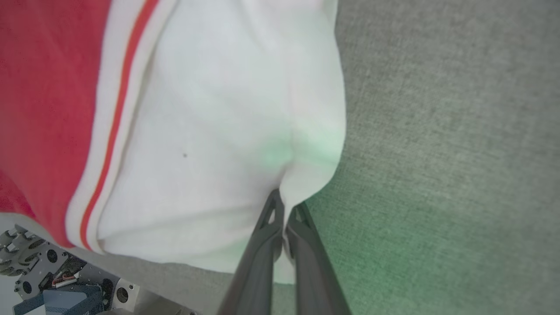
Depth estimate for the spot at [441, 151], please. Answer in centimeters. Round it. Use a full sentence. The spot at [441, 151] lies at roughly 8 cm from the camera.
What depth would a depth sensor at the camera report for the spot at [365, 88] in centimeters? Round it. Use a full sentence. Seen from the camera, the spot at [365, 88] lies at a depth of 8 cm.
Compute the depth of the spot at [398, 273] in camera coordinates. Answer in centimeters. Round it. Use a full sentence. The spot at [398, 273] appears at a camera distance of 9 cm.
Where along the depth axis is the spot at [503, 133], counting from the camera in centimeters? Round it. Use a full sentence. From the look of it, the spot at [503, 133] is 8 cm from the camera.
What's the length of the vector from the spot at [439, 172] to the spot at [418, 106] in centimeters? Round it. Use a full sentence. The distance of the spot at [439, 172] from the spot at [418, 106] is about 3 cm.
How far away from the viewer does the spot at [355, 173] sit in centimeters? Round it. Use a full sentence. Along the camera's viewing axis, the spot at [355, 173] is 9 cm out.
